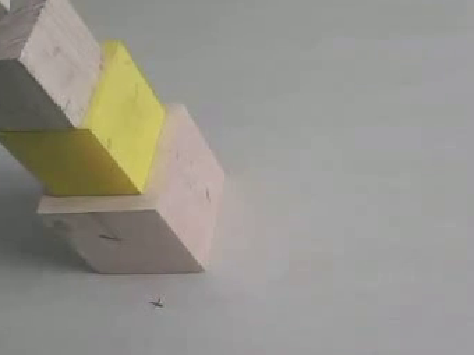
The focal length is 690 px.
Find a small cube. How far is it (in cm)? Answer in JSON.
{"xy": [156, 230], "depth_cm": 40.7}
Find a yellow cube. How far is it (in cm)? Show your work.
Position in the image: (101, 158)
Edges: (41, 183), (153, 92)
Size in pixels = √((153 - 41)² + (183 - 92)²) = 144 px
True size ≈ 8.3 cm
Depth = focal length × true size / size in pixels = 690 × 8.3 / 144 = 39.8 cm
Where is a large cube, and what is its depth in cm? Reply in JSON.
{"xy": [29, 70], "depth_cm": 31.2}
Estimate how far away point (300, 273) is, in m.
0.429
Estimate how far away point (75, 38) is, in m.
0.343
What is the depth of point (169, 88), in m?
0.552
